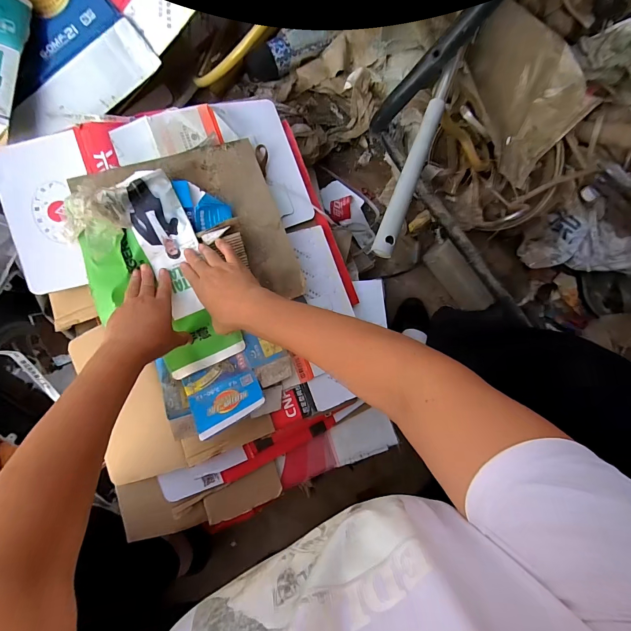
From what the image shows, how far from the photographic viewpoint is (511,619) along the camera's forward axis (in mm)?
173

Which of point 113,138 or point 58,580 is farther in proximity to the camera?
point 113,138

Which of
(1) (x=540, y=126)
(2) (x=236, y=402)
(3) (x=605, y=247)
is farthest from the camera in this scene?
(3) (x=605, y=247)

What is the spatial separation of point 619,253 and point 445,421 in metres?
0.777

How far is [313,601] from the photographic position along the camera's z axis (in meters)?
0.209

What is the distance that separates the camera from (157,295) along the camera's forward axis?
1.604 ft

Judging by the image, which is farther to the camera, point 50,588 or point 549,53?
point 549,53

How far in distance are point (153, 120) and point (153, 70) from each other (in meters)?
0.117

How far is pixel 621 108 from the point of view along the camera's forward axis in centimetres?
65.9

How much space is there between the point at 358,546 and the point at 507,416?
5.75 inches

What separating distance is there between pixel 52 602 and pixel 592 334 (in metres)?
0.892

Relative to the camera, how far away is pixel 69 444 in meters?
0.295

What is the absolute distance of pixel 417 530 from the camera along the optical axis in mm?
242

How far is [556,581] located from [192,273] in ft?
1.604

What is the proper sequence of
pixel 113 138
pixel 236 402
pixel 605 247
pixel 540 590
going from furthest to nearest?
pixel 605 247
pixel 113 138
pixel 236 402
pixel 540 590

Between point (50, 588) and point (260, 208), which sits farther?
point (260, 208)

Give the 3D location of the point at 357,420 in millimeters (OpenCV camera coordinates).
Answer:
(78, 197, 629)

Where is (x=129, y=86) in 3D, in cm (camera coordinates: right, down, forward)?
(-33.4, -41.1, 60.6)

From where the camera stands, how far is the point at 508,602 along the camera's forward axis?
179 mm

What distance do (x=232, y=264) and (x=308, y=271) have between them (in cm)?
17.7

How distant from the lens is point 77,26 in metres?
0.572

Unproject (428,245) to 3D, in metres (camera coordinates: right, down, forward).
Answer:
(0.268, -0.166, 0.797)

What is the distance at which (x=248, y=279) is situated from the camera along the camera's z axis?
0.450 meters
